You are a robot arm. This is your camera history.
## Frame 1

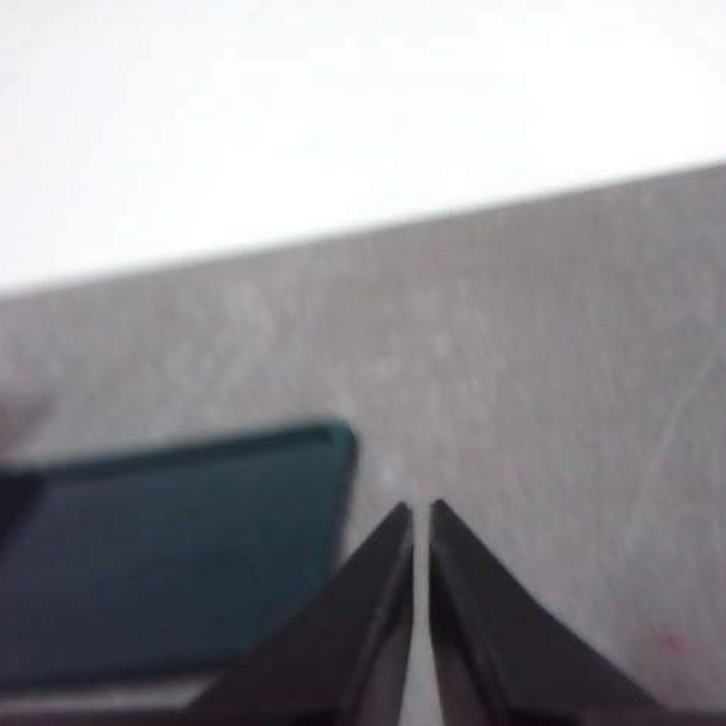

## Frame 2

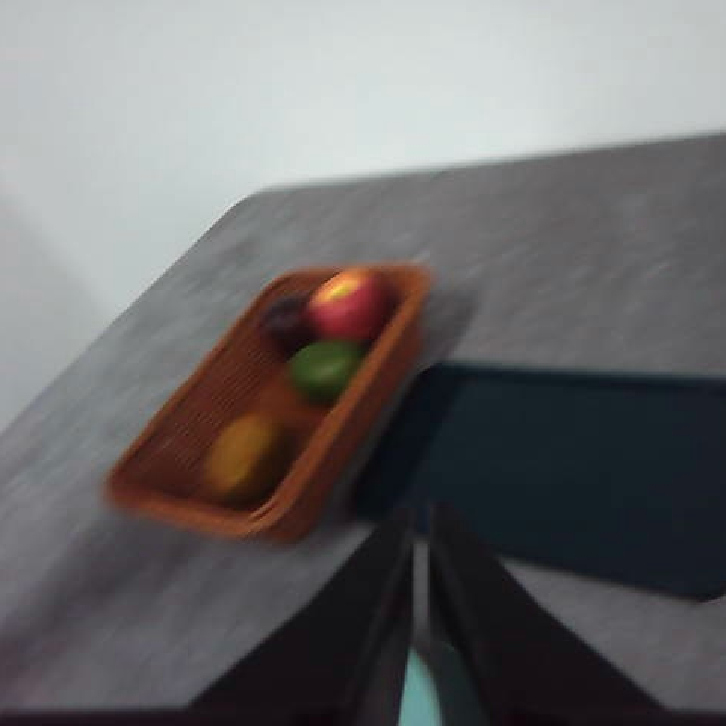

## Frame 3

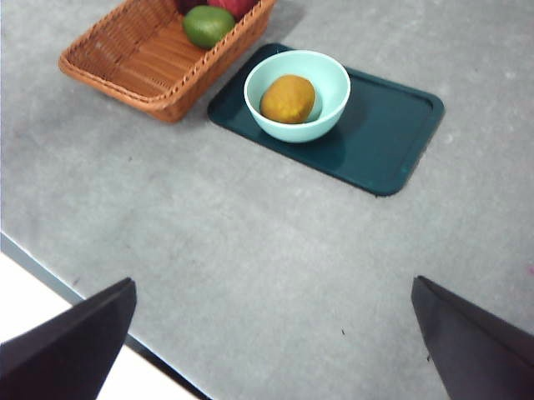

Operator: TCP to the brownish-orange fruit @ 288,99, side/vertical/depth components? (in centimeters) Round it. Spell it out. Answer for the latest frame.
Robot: right: two centimetres; up: two centimetres; forward: thirty-four centimetres
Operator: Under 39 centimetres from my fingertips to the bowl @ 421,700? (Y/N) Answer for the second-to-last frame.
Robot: Y
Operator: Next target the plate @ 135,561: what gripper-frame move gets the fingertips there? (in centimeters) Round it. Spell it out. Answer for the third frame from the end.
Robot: left: fourteen centimetres; down: fifteen centimetres; forward: eighteen centimetres
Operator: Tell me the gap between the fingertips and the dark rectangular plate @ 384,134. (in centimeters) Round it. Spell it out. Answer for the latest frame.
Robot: thirty-seven centimetres
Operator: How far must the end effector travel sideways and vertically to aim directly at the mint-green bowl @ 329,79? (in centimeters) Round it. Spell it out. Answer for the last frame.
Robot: right: seven centimetres; up: four centimetres
